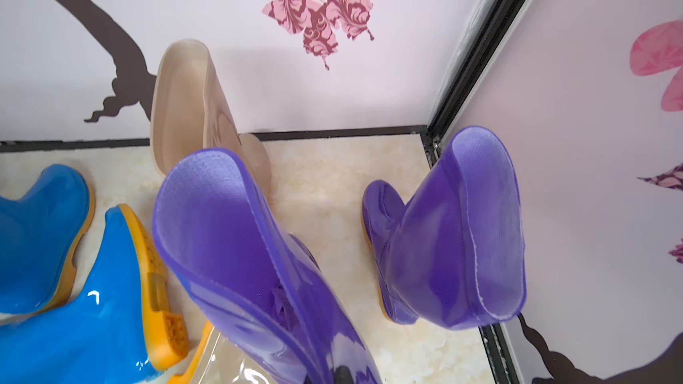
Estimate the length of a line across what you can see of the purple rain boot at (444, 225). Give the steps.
Physical size ~ 14.1 cm
Endpoints: (432, 168), (467, 327)
Apparent size = sqrt((467 - 432)**2 + (327 - 168)**2) = 163 px
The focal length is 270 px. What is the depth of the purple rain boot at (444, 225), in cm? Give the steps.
Depth = focal length * physical size / apparent size = 270 * 14.1 / 163 = 23.4 cm
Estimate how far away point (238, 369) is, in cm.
36.0
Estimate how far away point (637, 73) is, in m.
0.28
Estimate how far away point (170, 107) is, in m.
0.26
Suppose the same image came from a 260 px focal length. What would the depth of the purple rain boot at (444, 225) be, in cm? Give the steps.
Depth = focal length * physical size / apparent size = 260 * 14.1 / 163 = 22.5 cm
